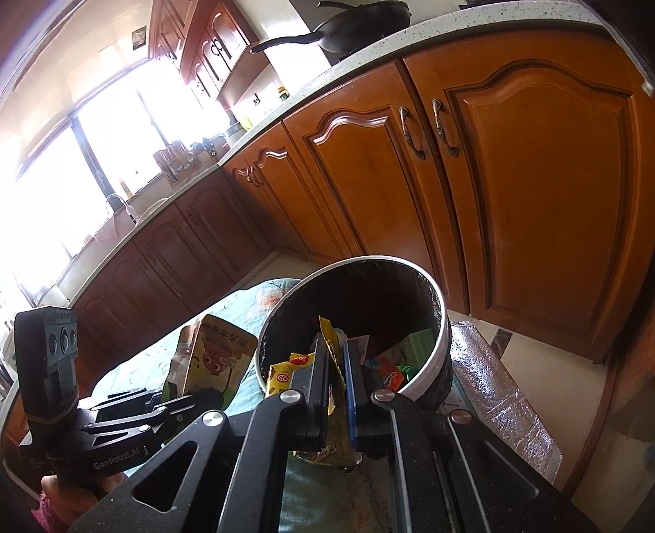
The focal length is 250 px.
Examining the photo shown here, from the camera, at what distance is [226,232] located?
147.7 centimetres

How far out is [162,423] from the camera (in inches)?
4.10

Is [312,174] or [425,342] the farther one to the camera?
[312,174]

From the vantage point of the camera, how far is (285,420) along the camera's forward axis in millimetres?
69

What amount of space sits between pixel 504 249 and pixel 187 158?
1923 mm

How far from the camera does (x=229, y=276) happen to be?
5.125ft

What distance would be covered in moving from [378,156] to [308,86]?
24.2 cm

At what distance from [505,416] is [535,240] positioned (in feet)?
1.086

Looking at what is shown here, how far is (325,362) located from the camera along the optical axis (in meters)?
0.104

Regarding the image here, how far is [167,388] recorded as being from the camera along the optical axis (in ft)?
0.477

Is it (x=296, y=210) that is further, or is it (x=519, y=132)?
(x=296, y=210)

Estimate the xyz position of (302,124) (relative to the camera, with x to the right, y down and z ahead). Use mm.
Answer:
(-81, -435, 602)

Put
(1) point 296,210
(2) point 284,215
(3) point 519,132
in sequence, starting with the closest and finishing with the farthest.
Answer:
(3) point 519,132 → (1) point 296,210 → (2) point 284,215

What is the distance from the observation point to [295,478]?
176 millimetres

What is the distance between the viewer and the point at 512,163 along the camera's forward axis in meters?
0.308

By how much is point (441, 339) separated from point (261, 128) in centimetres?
86.0

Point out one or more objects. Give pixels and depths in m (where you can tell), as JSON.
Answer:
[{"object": "bin", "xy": [442, 361], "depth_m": 0.188}, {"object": "pan", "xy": [360, 24]}]

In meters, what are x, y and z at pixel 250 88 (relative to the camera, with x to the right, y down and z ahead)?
(-0.609, -1.441, 1.413)
